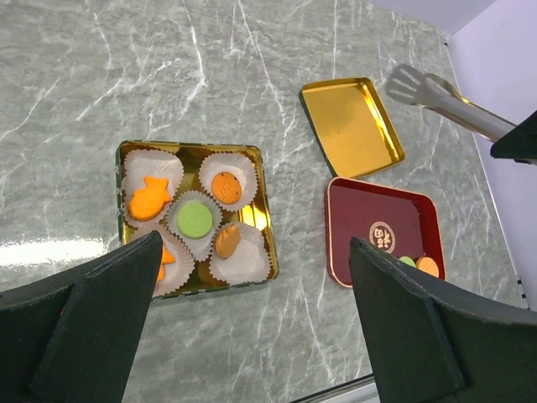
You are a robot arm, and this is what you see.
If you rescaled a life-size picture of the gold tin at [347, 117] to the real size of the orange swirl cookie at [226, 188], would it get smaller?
yes
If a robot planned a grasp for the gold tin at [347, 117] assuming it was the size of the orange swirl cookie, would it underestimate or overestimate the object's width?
underestimate
